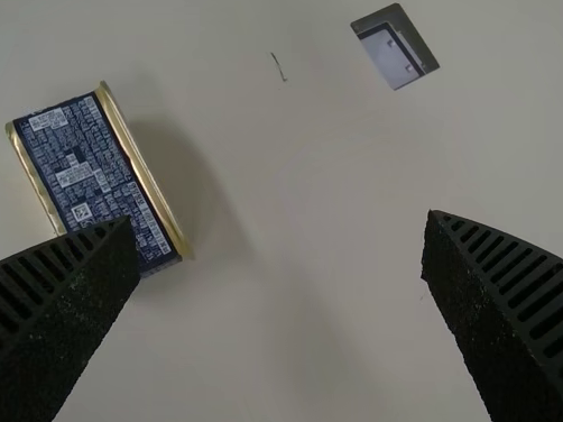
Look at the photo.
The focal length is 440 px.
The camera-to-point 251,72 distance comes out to 30.7 cm.
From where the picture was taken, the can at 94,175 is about 20.9 cm away.
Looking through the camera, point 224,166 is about 28.7 cm away.
